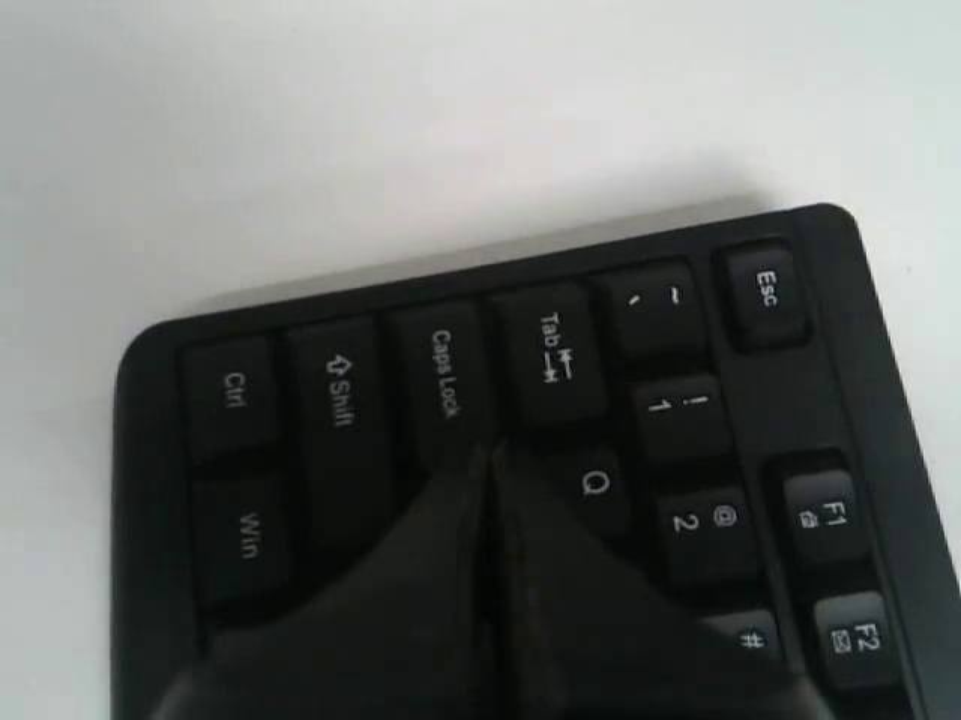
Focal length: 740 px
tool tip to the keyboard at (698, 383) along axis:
1.2 cm
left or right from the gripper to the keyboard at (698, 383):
right
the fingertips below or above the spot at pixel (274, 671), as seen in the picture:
above
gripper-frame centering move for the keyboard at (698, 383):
right by 3.5 cm; up by 2.2 cm
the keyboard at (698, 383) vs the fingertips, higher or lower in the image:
higher
